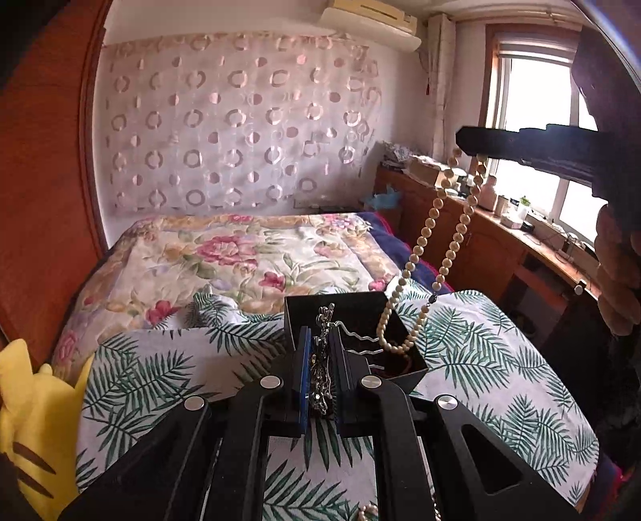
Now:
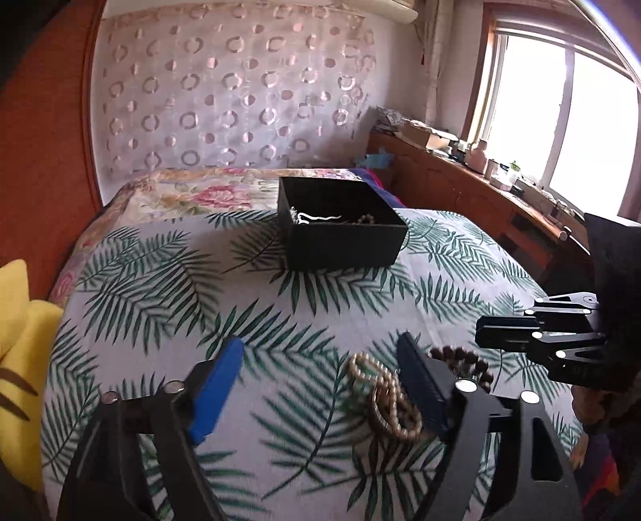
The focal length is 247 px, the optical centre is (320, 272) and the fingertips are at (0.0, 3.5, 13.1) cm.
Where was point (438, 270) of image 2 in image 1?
[454, 388]
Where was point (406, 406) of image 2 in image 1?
out of view
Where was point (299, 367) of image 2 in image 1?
[313, 520]
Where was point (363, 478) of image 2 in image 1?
out of view
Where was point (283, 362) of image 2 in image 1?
[299, 516]
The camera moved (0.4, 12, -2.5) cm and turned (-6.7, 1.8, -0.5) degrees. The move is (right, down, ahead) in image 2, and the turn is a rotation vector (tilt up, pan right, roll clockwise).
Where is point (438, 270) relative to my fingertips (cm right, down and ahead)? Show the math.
In image 1: (454, 388)
Lens distortion: too large to triangulate
Estimated depth: about 29.8 cm
Right of the camera: about 15.5 cm
Down from the camera: about -0.3 cm
From the fingertips = (right, down, depth) - fingertips = (15.5, -0.3, 29.8) - (0.0, 3.5, 13.1) = (15.5, -3.8, 16.7) cm
Between the fingers? no
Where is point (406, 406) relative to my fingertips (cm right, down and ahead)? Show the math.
In image 1: out of view, so can't triangulate
Estimated depth: about 15.1 cm
Right of the camera: about 6.2 cm
Down from the camera: about 9.7 cm
From the fingertips = (right, down, depth) - fingertips = (6.2, 9.7, 15.1) - (0.0, 3.5, 13.1) = (6.2, 6.2, 2.0) cm
Between the fingers? no
